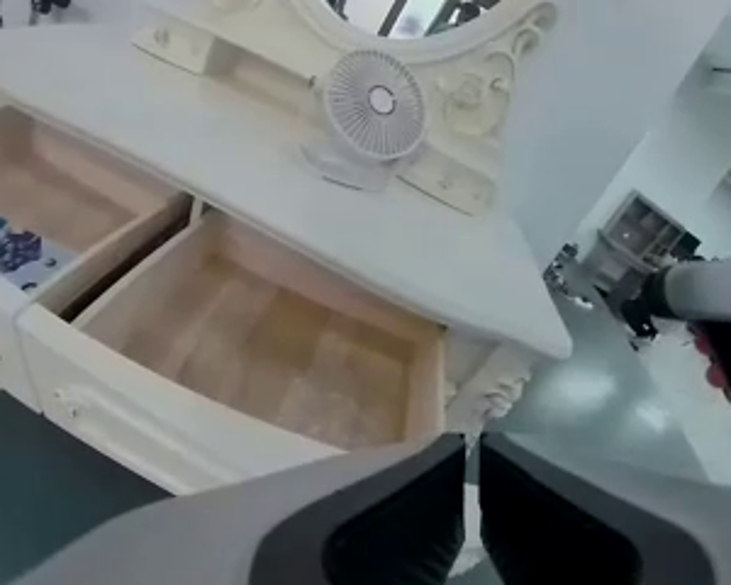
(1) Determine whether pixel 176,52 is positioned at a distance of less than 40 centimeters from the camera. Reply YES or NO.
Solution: NO.
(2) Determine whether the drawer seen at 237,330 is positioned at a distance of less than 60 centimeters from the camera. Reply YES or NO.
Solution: YES.
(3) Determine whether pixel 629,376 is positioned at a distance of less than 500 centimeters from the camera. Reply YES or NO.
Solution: YES.
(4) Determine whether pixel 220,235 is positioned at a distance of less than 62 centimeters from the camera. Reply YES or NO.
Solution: YES.
